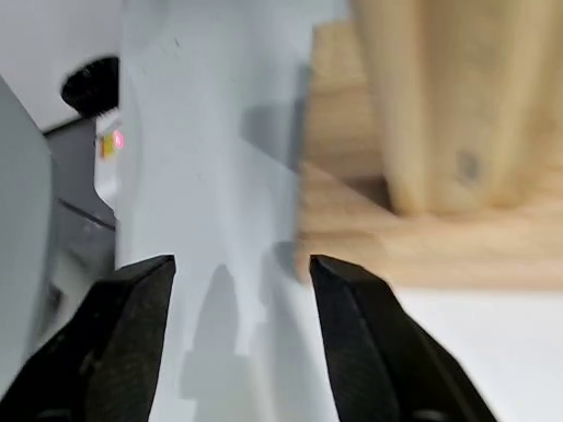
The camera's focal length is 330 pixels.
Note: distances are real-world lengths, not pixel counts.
How much distance lies between point (502,222) and point (402,10), point to point? Use a full sentence.
Answer: Point (402,10) lies at a distance from point (502,222) of about 84 millimeters.
What's the range from the camera to point (324,61)? Tell me briefly.
Answer: In camera coordinates, point (324,61) has a depth of 205 millimeters.
depth from camera for point (489,153)
Tell me briefly.
Answer: The z-distance from the camera to point (489,153) is 109 millimeters.
Please compute the straight-line distance between point (443,172) and point (324,61). Tell me briefly.
Answer: Going straight from point (443,172) to point (324,61) covers 117 millimeters.
quick check: point (502,222) or point (402,10) closer to cam? Use a full sentence.
Answer: In this photo, of point (502,222) and point (402,10), the one closer to the camera is point (402,10).
Tell me which of point (390,167) and point (275,101) is more distant from the lens. Use a full sentence.
Answer: As for point (390,167) and point (275,101), the farther away is point (275,101).
camera to point (443,172) distance pls
Tell me briefly.
Answer: Point (443,172) lies at roughly 119 millimeters from the camera.
